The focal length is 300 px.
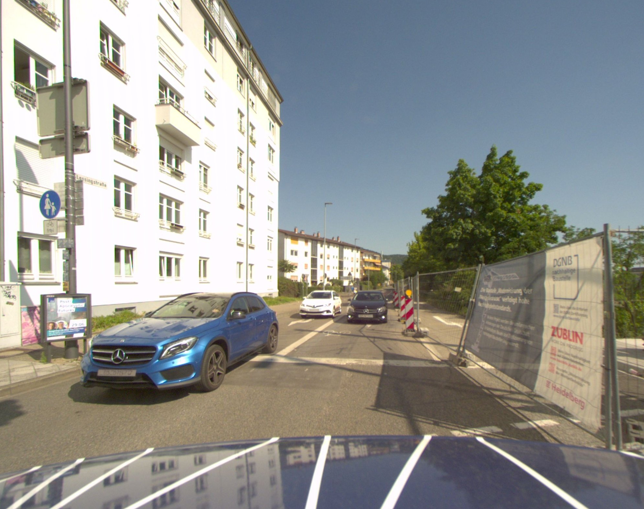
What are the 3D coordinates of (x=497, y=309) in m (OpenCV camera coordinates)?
(2.86, 0.91, 4.70)

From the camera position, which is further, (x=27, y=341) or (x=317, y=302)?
(x=317, y=302)

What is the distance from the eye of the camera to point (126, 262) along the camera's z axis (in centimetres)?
1372

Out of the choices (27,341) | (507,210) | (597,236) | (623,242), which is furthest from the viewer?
(507,210)

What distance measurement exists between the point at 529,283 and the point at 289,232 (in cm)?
6549

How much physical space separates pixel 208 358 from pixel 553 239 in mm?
20273

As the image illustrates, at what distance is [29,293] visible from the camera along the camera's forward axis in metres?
9.19

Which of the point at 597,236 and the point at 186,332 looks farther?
the point at 597,236

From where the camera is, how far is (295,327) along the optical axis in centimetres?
1236

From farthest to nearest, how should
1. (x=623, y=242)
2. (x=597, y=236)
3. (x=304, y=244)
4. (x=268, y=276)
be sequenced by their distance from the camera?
(x=304, y=244), (x=268, y=276), (x=597, y=236), (x=623, y=242)

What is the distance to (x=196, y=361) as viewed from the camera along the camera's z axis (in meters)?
3.96

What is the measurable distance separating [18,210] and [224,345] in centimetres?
918

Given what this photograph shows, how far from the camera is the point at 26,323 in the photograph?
23.5 feet

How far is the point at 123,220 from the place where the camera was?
12.9 m

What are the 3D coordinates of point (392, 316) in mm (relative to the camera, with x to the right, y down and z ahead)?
(4223, 3744, 17404)

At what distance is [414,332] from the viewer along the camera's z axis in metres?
11.1

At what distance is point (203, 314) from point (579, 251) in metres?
17.6

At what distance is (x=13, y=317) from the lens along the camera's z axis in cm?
690

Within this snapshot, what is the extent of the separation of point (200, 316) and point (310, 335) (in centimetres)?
491

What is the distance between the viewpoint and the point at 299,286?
3355 cm

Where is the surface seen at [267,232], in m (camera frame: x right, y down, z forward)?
(-4.95, -1.84, 27.21)

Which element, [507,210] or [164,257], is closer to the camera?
[164,257]

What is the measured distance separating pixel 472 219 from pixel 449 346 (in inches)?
671
